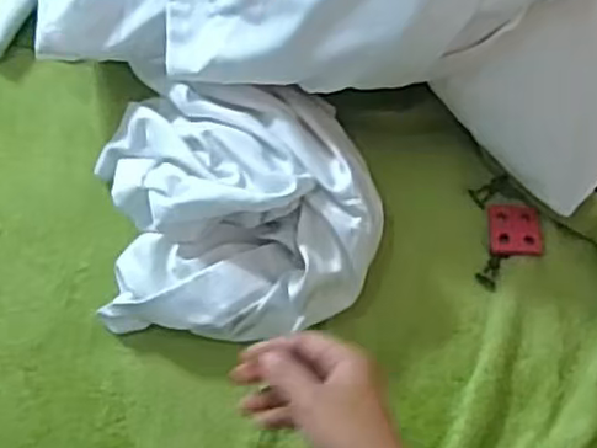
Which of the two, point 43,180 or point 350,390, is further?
point 43,180

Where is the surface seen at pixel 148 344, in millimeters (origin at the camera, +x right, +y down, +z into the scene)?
(-145, 116, 789)

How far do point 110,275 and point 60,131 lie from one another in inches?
6.74

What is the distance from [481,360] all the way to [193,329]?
274 millimetres

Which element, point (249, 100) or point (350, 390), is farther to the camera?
point (249, 100)

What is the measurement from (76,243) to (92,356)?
0.117 m

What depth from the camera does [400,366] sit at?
30.89 inches

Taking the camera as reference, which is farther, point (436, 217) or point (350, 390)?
point (436, 217)

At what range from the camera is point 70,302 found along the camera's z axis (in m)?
0.804

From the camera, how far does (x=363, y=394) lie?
1.680ft

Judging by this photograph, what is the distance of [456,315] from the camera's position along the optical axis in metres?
0.802

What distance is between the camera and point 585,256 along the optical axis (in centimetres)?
81.2

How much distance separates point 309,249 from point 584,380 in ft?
0.932

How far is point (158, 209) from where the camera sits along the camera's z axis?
0.765m

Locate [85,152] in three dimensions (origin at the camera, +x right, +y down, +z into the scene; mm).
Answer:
(-222, -75, 857)

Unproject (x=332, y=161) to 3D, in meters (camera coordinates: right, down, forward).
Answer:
(0.032, -0.058, 0.761)

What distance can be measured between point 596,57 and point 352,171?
244mm

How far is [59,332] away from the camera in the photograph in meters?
0.796

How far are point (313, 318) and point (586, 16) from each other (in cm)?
36.6

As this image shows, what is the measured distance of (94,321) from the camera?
0.797 meters

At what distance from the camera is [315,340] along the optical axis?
55.2 cm
